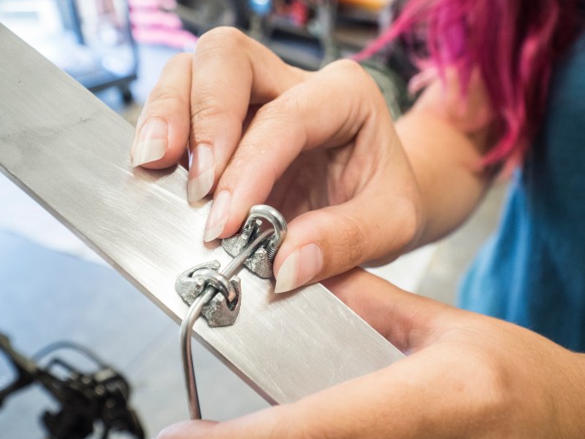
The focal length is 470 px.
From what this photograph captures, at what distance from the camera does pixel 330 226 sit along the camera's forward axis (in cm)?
33

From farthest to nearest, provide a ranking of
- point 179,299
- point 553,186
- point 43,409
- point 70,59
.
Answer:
point 70,59 → point 43,409 → point 553,186 → point 179,299

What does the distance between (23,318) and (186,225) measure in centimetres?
123

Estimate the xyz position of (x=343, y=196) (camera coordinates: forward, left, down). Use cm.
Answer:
(42, -5, -2)

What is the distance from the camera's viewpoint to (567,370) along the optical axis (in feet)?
0.88

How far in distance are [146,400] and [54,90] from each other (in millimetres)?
993

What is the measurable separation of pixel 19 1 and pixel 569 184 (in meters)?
3.30

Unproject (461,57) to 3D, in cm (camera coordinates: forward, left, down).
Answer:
(61, -23, -22)

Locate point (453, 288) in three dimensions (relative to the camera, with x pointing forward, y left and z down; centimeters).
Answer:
(146, -52, 22)

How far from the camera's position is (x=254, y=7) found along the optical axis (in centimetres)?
238

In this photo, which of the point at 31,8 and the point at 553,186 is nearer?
the point at 553,186

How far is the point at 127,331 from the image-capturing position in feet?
4.25

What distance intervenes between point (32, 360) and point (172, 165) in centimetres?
55

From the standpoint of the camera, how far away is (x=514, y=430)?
0.77ft

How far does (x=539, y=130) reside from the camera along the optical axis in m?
0.59

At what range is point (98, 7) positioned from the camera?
3.11 meters

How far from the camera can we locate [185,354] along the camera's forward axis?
0.26 metres

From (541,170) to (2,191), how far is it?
1.84 m

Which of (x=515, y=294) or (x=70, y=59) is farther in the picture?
(x=70, y=59)

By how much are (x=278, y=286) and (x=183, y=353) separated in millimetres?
71

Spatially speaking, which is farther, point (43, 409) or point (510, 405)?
point (43, 409)

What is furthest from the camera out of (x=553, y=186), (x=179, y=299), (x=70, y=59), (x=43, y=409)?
(x=70, y=59)

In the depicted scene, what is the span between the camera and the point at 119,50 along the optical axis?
2886mm
